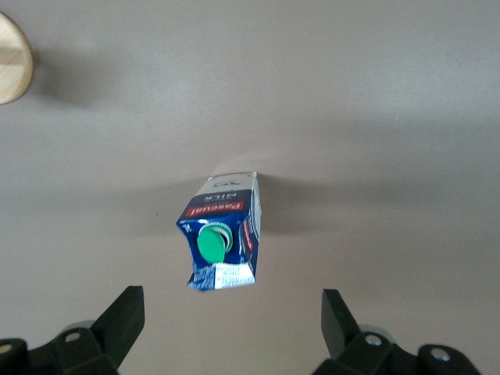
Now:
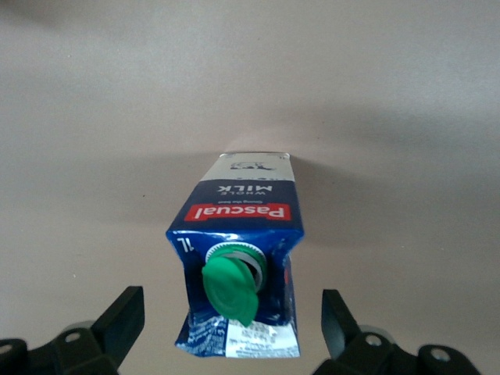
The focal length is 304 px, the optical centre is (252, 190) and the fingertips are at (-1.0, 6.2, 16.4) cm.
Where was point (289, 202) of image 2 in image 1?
[244, 200]
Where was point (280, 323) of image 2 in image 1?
[241, 263]
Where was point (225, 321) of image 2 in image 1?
[213, 269]
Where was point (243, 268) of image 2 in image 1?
[217, 235]
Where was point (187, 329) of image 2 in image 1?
[193, 276]
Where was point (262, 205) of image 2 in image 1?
[228, 203]
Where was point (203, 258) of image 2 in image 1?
[197, 234]
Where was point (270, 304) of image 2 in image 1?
[235, 254]
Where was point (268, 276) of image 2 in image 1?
[232, 240]
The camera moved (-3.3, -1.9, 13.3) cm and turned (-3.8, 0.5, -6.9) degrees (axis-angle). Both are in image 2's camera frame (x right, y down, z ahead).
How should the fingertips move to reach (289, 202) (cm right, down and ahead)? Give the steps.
In image 1: (244, 200)
Lens distortion: small
With the camera's turn undone = (244, 200) rotated by (3.8, -0.5, 6.9) degrees = (241, 179)
Parallax in x = 241 - 289 = -48 px
Pixels from centre = 241 - 252 = -11 px
Depth = (focal length * move right - pixels from centre * move ahead) / parallax = (304 * (-3.3) - (-11) * 13.3) / (-48) = (-1003.2 - (-146.3)) / (-48) = -856.9 / (-48) = 17.9 cm
Right of the camera = (x - centre x) * depth / focal length = (289 - 252) * 17.9 / 304 = 2.2 cm
Down from the camera = (y - centre y) * depth / focal length = (202 - 190) * 17.9 / 304 = 0.7 cm
From the fingertips = (right, down, depth) - fingertips = (2.2, 0.7, 17.9) - (-1.0, 6.2, 16.4) = (3.2, -5.5, 1.5) cm
Between the fingers? no
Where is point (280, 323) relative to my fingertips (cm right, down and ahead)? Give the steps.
In image 1: (241, 263)
Lens distortion: small
With the camera's turn undone = (241, 263) rotated by (3.8, -0.5, 6.9) degrees = (231, 240)
Parallax in y = 240 - 323 = -83 px
Pixels from centre = 240 - 190 = 50 px
Depth = (focal length * move down - pixels from centre * move ahead) / parallax = (304 * (-1.9) - 50 * 13.3) / (-83) = (-577.6 - 665) / (-83) = -1242.6 / (-83) = 15.0 cm
Right of the camera = (x - centre x) * depth / focal length = (280 - 252) * 15.0 / 304 = 1.4 cm
Down from the camera = (y - centre y) * depth / focal length = (323 - 190) * 15.0 / 304 = 6.6 cm
From the fingertips = (right, down, depth) - fingertips = (1.4, 6.6, 15.0) - (-1.0, 6.2, 16.4) = (2.4, 0.4, -1.4) cm
Between the fingers? maybe
